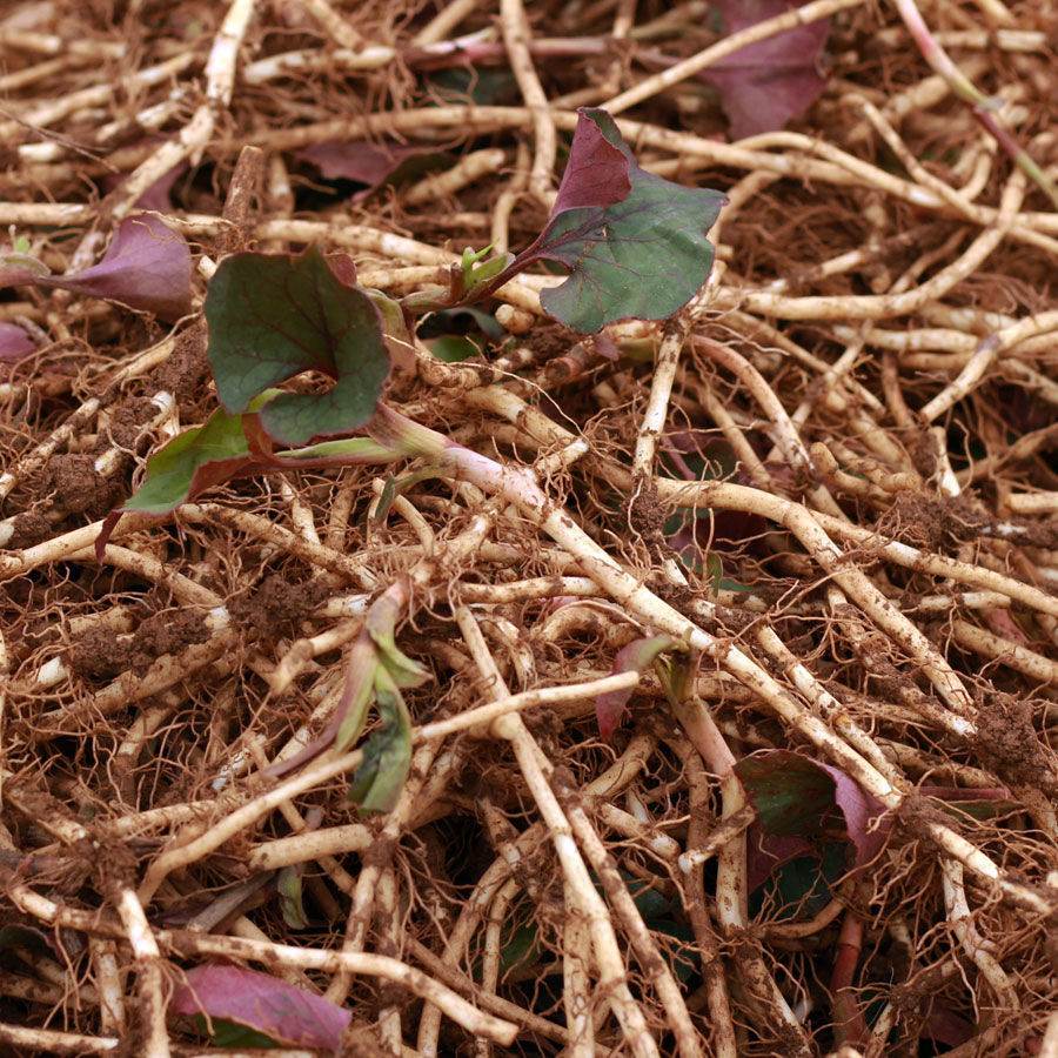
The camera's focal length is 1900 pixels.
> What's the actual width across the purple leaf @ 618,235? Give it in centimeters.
Somewhere near 3.2 centimeters.
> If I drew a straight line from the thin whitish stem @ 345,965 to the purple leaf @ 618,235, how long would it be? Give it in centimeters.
My estimate is 12.2 centimeters.
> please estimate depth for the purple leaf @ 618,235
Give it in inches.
Depth: 12.1 inches.
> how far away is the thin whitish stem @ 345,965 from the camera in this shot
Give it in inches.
10.5 inches.
